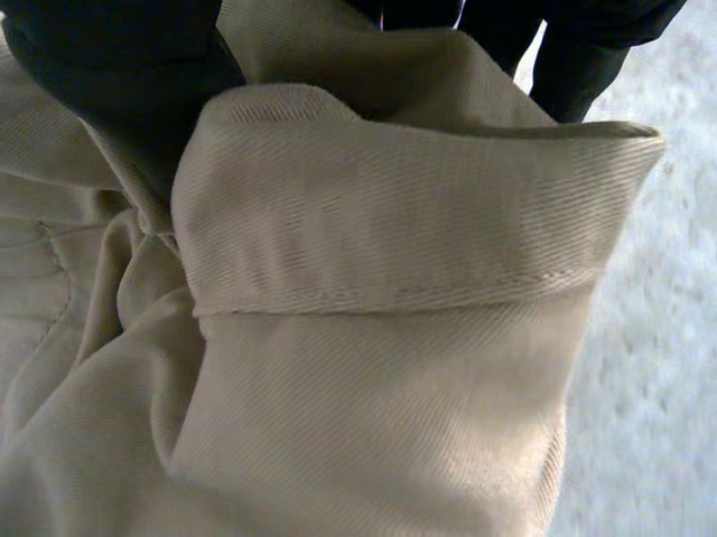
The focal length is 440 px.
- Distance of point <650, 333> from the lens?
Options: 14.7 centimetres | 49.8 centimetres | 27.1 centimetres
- 49.8 centimetres
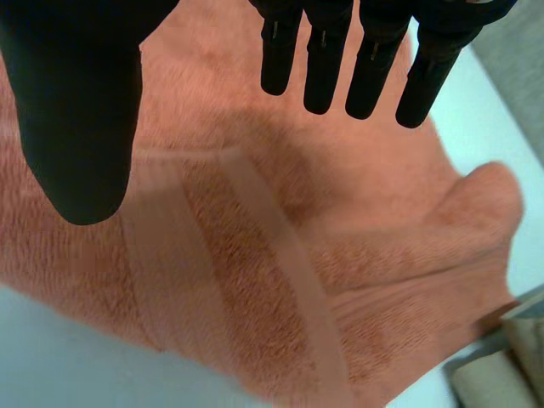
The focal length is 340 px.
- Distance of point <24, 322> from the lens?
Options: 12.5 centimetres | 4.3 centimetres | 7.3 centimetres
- 12.5 centimetres
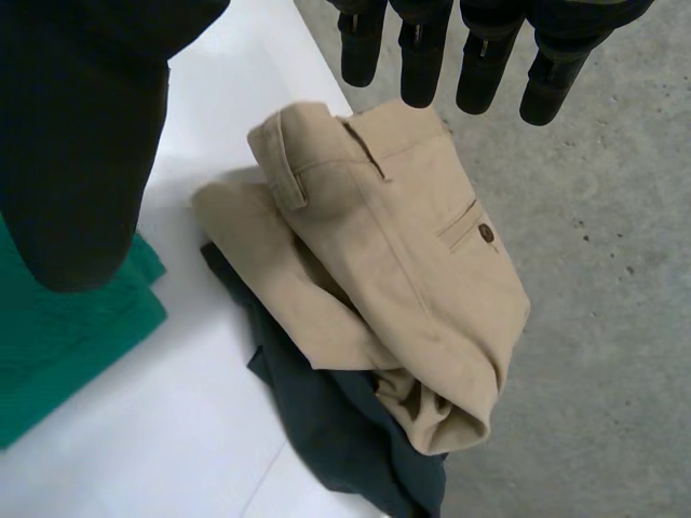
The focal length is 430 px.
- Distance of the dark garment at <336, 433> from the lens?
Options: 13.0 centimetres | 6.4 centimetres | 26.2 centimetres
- 26.2 centimetres
